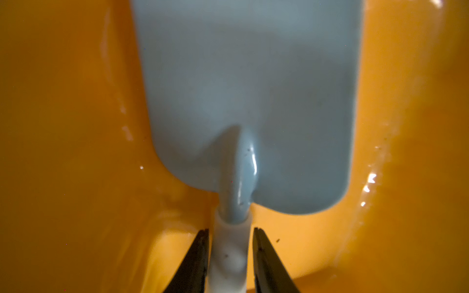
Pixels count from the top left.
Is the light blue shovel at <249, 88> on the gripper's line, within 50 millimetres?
nope

